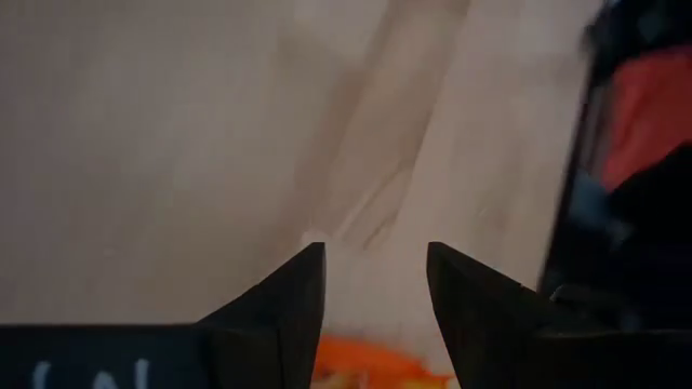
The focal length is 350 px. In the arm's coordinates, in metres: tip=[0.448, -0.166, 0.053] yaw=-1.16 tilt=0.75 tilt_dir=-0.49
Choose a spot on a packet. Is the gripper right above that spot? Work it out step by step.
Packet: pixel (368, 372)
Where the gripper would land: (308, 251)
Gap right in the picture ≈ 0.034 m
Gap up in the picture ≈ -0.058 m
Picture right, in the arm's axes = (cos(yaw), sin(yaw)) = (cos(-1.16), sin(-1.16)) = (0.399, -0.917)
Picture up, in the arm's axes = (-sin(yaw), cos(yaw)) = (0.917, 0.399)
Move = gap right × picture right + gap up × picture up = 0.034 × (0.399, -0.917) + (-0.058) × (0.917, 0.399) = (-0.040, -0.054) m
Goal = tip + move = (0.448, -0.166) + (-0.040, -0.054) = (0.408, -0.220) m
Distance to move = √((-0.040)² + (-0.054)²) = 0.067 m
Lined up (within 0.02 m)? 0.067 ≥ 0.02, so no
